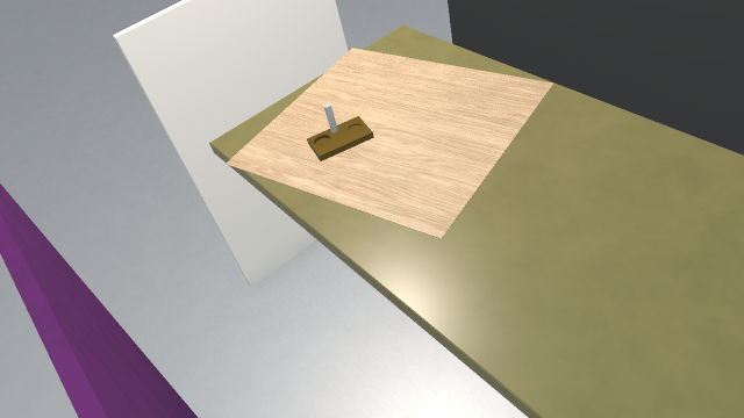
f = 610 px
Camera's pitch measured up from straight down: 47 deg
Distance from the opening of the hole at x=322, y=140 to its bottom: 7 millimetres
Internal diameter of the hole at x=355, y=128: 28 millimetres
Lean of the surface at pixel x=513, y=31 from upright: 0 deg
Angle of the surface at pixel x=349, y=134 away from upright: 84 deg
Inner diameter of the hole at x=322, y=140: 32 millimetres
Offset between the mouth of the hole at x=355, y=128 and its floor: 4 millimetres
